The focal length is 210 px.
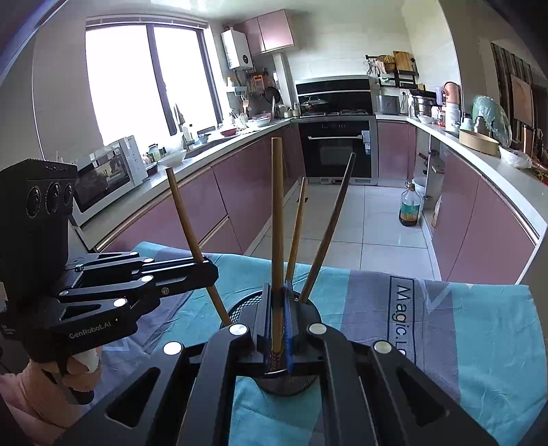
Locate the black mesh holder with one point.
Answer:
[246,302]

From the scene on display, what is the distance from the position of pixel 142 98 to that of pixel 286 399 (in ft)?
5.99

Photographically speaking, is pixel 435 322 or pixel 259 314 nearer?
pixel 259 314

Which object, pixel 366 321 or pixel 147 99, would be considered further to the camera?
pixel 147 99

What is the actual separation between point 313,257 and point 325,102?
5.440ft

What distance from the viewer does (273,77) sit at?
81.46 inches

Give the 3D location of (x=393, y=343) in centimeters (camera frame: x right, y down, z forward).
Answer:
(13.7, 12.2, 19.3)

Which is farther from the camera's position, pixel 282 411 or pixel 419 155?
pixel 419 155

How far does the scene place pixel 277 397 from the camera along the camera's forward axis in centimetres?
17.7

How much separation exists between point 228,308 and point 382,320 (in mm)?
212

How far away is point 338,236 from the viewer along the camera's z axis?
148.5 centimetres

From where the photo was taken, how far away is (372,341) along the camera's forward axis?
0.674ft

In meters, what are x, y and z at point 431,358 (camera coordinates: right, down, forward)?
(0.179, 0.138, 0.161)

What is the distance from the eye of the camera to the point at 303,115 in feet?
6.58

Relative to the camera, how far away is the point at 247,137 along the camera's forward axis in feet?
4.22

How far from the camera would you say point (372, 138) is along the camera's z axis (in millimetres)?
1714

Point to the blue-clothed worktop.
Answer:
(480,343)

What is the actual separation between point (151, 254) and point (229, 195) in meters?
0.81

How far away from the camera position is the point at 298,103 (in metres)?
2.12
